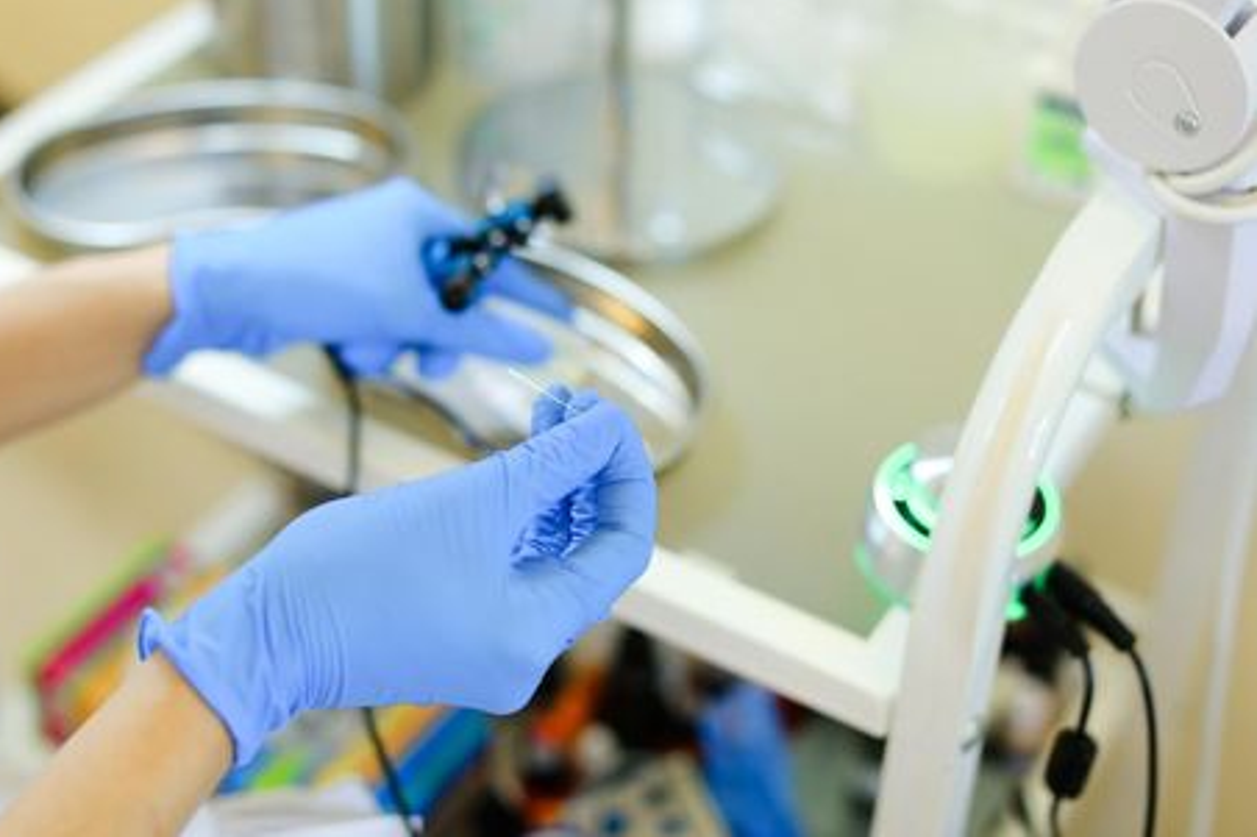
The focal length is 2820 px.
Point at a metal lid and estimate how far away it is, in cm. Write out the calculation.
Pixel: (204, 159)
Endpoints: (12, 196), (401, 123)
Size in pixels = √((401 - 12)² + (196 - 123)²) = 396 px
Physical size ≈ 17.8 cm
Depth = focal length · physical size / size in pixels = 2820 · 17.8 / 396 = 126.8 cm
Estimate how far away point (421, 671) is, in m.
0.955
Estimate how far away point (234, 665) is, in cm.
94.2
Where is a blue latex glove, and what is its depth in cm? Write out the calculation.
Pixel: (424, 585)
Endpoints: (190, 679), (652, 490)
Size in pixels = √((652 - 190)² + (679 - 490)²) = 499 px
Physical size ≈ 16.8 cm
Depth = focal length · physical size / size in pixels = 2820 · 16.8 / 499 = 94.9 cm
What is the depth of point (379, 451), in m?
1.083
